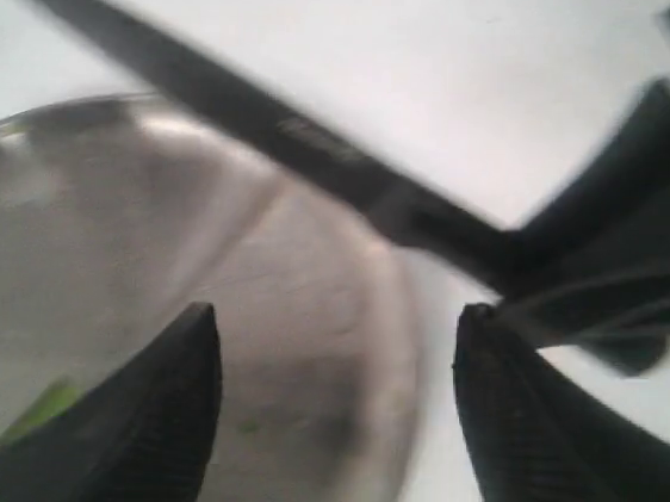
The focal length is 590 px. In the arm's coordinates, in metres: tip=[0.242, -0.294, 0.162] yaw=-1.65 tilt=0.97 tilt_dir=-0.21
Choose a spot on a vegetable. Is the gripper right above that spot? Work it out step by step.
Vegetable: pixel (41, 408)
Spot straight below the gripper: (267, 471)
Offset right in the picture ≈ -0.091 m
Offset up in the picture ≈ 0.020 m
Picture right, in the arm's axes = (cos(yaw), sin(yaw)) = (cos(-1.65), sin(-1.65)) = (-0.079, -0.997)
Picture up, in the arm's axes = (-sin(yaw), cos(yaw)) = (0.997, -0.079)
Move = offset right · picture right + offset up · picture up = -0.091 · (-0.079, -0.997) + 0.020 · (0.997, -0.079) = (0.027, 0.089) m
Goal = tip + move = (0.242, -0.294) + (0.027, 0.089) = (0.269, -0.205) m
Distance to move = √(0.027² + 0.089²) = 0.093 m
Lined up (within 0.02 m)? 0.093 ≥ 0.02, so no
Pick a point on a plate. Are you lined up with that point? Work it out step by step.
Plate: pixel (309, 277)
Spot straight below the gripper: (267, 471)
Offset right in the picture ≈ 0.014 m
Offset up in the picture ≈ 0.085 m
Picture right, in the arm's axes = (cos(yaw), sin(yaw)) = (cos(-1.65), sin(-1.65)) = (-0.079, -0.997)
Picture up, in the arm's axes = (-sin(yaw), cos(yaw)) = (0.997, -0.079)
Move = offset right · picture right + offset up · picture up = 0.014 · (-0.079, -0.997) + 0.085 · (0.997, -0.079) = (0.084, -0.021) m
Goal = tip + move = (0.242, -0.294) + (0.084, -0.021) = (0.326, -0.315) m
Distance to move = √(0.084² + (-0.021)²) = 0.087 m
Lined up (within 0.02 m)? 0.087 ≥ 0.02, so no
